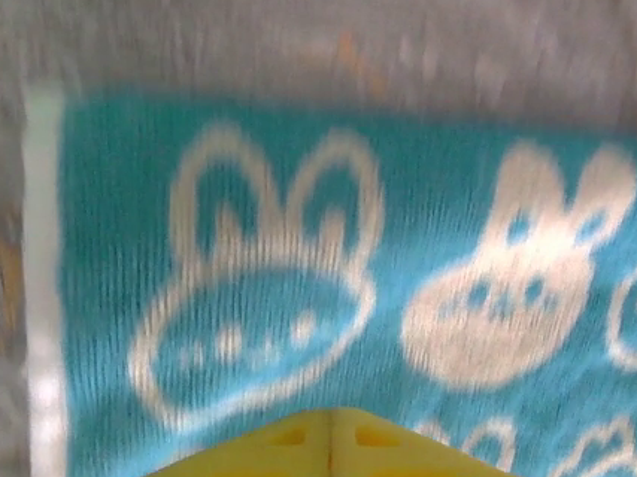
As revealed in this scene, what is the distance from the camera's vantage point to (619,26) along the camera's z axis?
5.20 inches

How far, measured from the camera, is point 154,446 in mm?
126

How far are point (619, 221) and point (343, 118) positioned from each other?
7.5 cm

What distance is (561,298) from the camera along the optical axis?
14.5 cm

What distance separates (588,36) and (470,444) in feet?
0.349

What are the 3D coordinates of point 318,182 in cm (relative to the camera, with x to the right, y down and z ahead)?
(0.0, -1.1, 11.8)

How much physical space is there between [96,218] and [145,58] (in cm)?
3.0

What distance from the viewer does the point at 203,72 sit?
109 mm

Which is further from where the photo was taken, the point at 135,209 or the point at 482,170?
the point at 482,170

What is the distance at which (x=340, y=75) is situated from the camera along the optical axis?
0.117m

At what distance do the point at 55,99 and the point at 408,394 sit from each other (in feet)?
0.333

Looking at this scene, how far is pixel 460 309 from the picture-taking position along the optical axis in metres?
0.138

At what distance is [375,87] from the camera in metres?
0.120

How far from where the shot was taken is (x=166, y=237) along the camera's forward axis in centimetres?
11.0

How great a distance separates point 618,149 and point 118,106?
0.375 feet

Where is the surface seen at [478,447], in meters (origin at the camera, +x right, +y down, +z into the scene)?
(0.043, 0.056, 0.158)

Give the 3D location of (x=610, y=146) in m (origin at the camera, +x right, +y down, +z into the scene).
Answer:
(0.071, -0.022, 0.140)

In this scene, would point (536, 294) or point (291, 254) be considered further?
point (536, 294)

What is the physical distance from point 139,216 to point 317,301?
0.041 meters

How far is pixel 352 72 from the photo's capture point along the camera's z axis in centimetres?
11.7

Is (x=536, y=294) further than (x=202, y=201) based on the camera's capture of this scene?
Yes
